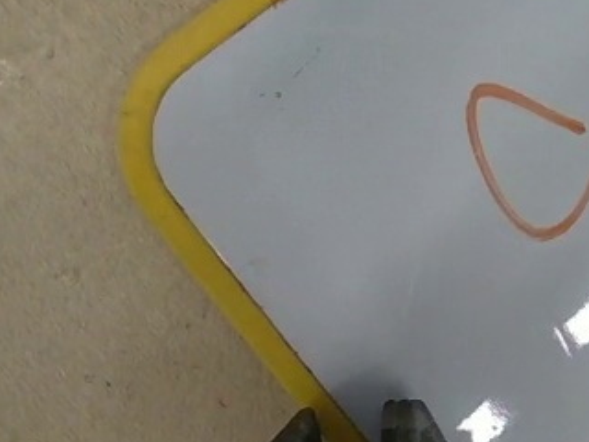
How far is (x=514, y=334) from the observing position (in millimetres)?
146

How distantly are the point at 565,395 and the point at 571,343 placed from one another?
0.011 meters

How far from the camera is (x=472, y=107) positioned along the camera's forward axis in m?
0.141

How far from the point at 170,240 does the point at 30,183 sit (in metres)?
0.026

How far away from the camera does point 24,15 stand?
0.471 feet

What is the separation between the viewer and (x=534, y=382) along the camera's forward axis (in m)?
0.148

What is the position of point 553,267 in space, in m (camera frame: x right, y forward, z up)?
(0.049, 0.144, -0.009)

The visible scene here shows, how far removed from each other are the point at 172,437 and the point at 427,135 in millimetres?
75

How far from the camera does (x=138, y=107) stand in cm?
14.4

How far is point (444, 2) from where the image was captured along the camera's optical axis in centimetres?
13.8

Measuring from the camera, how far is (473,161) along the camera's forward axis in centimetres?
14.2

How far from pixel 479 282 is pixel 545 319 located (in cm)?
1.5

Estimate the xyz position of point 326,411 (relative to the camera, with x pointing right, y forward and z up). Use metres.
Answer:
(0.006, 0.151, -0.037)

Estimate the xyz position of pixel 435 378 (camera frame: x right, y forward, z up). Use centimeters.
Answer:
(2.7, 14.9, -3.0)

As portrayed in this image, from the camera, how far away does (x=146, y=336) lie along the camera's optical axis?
0.151m

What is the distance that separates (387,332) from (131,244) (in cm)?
4.9

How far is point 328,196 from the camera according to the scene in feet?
0.474
